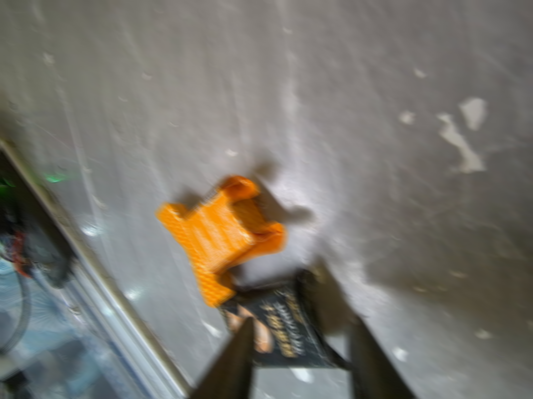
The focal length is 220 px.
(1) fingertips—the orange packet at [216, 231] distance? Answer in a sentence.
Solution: The orange packet at [216, 231] is located 6.1 cm from the end effector's fingertips.
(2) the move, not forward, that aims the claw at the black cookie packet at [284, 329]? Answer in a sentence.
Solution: Aligning the claw with the black cookie packet at [284, 329] in the gripper's own frame takes 0.6 cm to the left and 2.4 cm down.
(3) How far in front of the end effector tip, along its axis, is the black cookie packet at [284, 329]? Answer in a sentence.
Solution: Measured along the approach axis, the fingertips are short of the black cookie packet at [284, 329] by 1.6 cm.
